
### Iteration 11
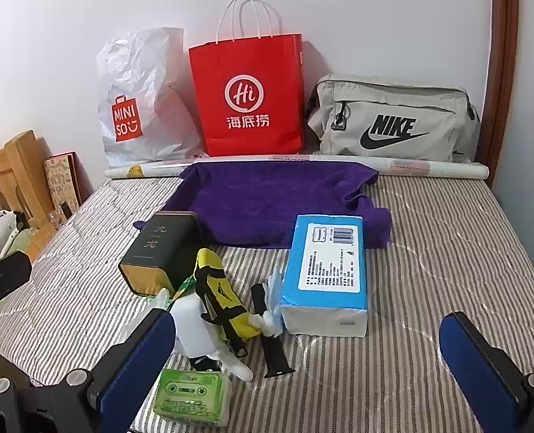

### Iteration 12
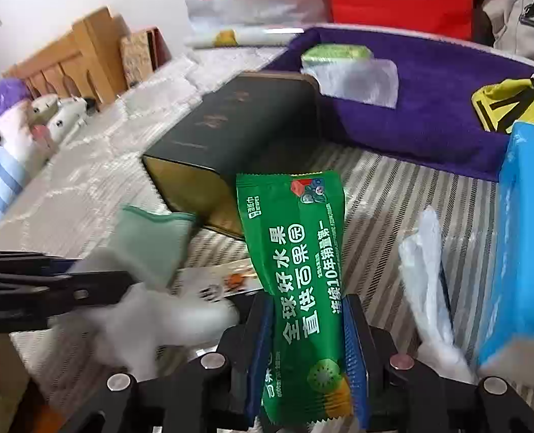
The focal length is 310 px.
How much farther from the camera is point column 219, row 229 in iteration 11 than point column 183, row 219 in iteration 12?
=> 0.249 m
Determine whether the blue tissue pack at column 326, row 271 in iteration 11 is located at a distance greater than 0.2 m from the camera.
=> Yes
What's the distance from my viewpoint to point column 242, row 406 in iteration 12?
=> 0.069 m
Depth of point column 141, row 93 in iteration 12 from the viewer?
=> 0.448 m
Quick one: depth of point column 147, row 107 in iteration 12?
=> 0.399 m
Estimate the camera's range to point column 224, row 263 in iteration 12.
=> 0.199 m
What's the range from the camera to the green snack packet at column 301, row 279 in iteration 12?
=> 0.125 m
